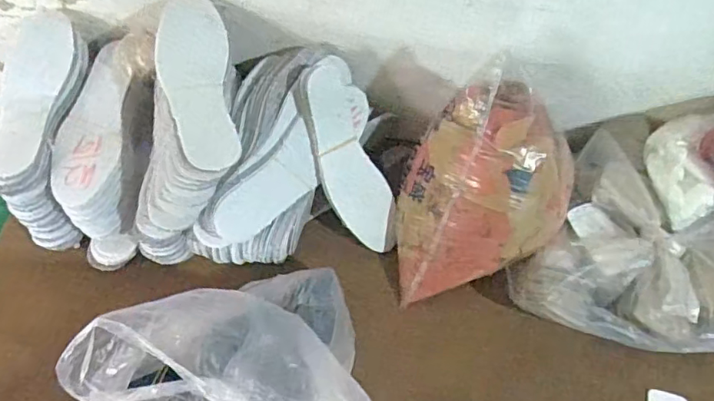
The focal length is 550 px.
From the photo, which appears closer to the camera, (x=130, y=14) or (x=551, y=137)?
(x=551, y=137)

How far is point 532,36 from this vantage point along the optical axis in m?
0.731

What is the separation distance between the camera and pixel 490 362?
72.3 centimetres

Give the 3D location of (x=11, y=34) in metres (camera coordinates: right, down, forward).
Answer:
(-0.524, -0.251, 0.817)

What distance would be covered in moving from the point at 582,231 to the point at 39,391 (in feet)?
2.343

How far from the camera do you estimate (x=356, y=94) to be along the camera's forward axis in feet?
2.546

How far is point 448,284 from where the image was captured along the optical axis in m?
0.732

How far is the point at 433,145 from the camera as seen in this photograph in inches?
29.02

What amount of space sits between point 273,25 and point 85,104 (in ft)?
0.906

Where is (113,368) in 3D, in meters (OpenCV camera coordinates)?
(-0.249, 0.172, 0.553)

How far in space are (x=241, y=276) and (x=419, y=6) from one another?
1.402ft

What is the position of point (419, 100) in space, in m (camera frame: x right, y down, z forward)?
(0.090, -0.145, 0.798)

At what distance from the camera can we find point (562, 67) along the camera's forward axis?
30.28 inches

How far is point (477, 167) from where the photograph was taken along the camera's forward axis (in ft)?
2.298

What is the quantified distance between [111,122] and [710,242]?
31.72 inches

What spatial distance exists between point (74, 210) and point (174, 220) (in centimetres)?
13.7

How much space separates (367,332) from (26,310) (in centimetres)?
43.1

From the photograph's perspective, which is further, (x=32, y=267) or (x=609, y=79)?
(x=609, y=79)

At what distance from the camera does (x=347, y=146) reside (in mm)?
755

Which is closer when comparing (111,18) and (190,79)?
(190,79)

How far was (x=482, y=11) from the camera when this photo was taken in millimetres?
698
